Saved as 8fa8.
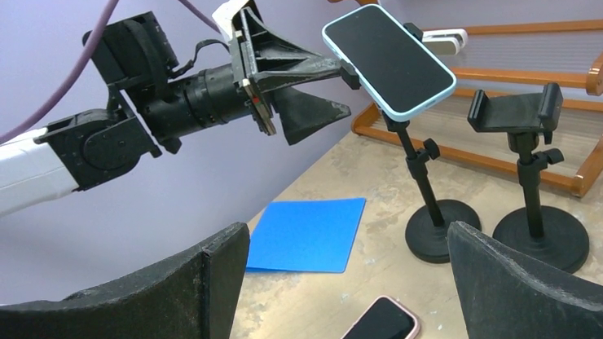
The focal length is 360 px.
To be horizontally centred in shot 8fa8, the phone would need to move left.
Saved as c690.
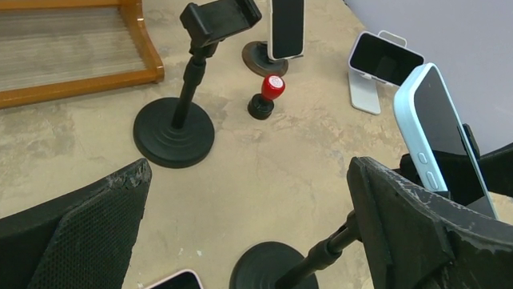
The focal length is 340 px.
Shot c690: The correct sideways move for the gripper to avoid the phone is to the left.
